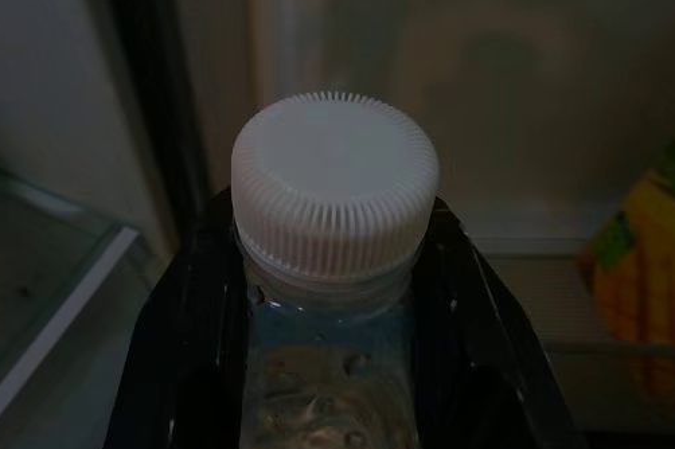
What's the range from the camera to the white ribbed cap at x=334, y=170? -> 7.0 centimetres
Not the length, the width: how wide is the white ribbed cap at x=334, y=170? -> 2.7 centimetres
